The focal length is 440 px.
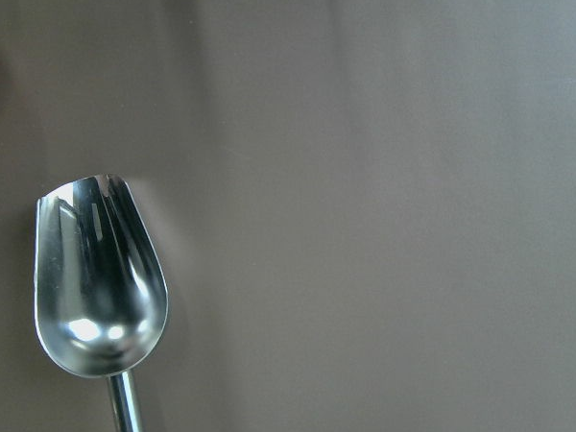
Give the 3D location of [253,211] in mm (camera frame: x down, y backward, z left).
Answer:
(-3, -351, 27)

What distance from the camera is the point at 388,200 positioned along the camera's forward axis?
0.35 metres

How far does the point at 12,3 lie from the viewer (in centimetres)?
34.1

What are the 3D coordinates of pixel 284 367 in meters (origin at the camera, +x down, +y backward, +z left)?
(0.123, -0.359, 0.003)

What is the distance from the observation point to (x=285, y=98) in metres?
0.35

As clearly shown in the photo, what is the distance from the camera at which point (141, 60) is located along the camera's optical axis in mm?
344

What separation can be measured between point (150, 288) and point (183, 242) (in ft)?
0.15

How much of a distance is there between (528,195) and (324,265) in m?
0.17

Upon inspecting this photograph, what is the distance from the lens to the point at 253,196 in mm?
351

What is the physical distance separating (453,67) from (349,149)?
102mm

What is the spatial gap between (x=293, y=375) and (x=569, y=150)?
0.28 metres

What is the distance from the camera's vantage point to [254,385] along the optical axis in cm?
36.0

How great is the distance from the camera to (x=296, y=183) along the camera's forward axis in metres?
0.35

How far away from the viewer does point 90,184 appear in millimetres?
339

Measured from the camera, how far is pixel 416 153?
34.9cm

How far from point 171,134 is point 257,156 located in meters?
0.07

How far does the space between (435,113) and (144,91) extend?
227mm

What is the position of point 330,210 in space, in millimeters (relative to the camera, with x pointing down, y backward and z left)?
(-4, -351, -34)
